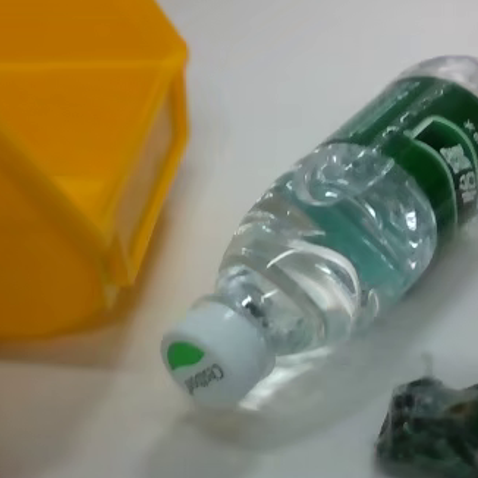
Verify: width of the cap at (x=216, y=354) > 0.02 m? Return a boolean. True
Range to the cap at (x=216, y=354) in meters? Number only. 0.275
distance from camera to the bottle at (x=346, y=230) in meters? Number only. 0.293
